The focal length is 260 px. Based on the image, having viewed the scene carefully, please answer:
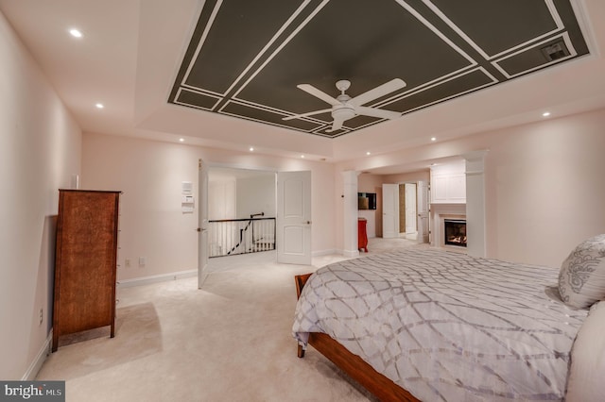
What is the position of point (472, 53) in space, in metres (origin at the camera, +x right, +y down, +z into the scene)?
(1.65, -1.44, 2.48)

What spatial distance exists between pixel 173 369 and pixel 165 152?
3502 mm

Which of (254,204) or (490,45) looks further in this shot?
(254,204)

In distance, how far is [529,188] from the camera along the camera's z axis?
144 inches

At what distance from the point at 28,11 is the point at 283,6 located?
1.56 meters

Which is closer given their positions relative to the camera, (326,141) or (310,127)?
(310,127)

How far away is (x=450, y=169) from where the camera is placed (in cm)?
637

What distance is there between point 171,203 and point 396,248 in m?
5.79

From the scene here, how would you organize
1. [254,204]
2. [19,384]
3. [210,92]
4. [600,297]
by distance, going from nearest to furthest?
[600,297] → [19,384] → [210,92] → [254,204]

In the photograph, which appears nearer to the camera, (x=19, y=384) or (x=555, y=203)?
(x=19, y=384)

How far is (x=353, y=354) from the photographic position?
1.73 metres

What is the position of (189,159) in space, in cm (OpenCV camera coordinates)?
(-204, -74, 462)

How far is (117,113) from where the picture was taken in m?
3.19

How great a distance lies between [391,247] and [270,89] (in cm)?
586

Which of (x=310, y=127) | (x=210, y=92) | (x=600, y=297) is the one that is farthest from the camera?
(x=310, y=127)

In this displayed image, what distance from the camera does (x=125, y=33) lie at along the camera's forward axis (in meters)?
1.79

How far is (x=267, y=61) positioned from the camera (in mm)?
2588

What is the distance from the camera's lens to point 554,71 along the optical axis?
280 cm

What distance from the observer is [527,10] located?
1.93m

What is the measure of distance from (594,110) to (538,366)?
3883 mm

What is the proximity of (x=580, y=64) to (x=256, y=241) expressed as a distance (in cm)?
729

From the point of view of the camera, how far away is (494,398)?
42.9 inches

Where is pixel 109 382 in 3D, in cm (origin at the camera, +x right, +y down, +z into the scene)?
(-142, 134, 188)
